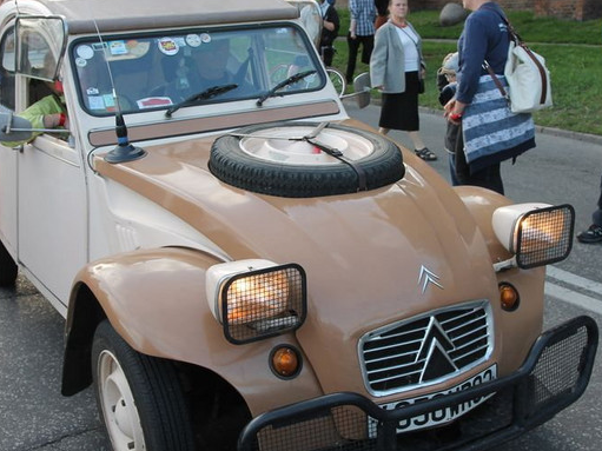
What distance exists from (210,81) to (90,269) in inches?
55.4

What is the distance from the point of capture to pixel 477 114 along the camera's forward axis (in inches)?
212

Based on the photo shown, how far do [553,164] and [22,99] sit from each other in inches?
240

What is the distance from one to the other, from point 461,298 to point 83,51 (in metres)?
2.23

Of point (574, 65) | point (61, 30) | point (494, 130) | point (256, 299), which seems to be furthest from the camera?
point (574, 65)

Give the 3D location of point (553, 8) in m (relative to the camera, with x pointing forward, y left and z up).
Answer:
(21.67, -6.67, 5.73)

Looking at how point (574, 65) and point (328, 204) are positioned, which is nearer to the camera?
point (328, 204)

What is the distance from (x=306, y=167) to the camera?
3.08 metres

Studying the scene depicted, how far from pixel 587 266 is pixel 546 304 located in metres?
0.86

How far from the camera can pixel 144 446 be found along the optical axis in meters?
2.87

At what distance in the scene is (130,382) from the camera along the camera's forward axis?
2805 mm

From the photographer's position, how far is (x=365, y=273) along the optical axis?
2.75 meters

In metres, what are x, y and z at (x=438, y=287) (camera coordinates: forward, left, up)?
(2.76, -0.47, -0.21)

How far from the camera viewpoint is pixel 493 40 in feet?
17.5

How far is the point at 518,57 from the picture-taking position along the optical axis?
5257 millimetres

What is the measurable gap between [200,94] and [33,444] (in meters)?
1.81

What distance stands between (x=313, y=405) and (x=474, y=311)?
73 cm

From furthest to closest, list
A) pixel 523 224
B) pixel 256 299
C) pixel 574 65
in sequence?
1. pixel 574 65
2. pixel 523 224
3. pixel 256 299

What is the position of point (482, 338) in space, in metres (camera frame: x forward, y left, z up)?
(2.86, -0.64, -0.40)

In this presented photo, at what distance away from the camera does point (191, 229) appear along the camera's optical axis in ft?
10.2

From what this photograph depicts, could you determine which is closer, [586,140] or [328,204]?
[328,204]

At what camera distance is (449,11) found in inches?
927
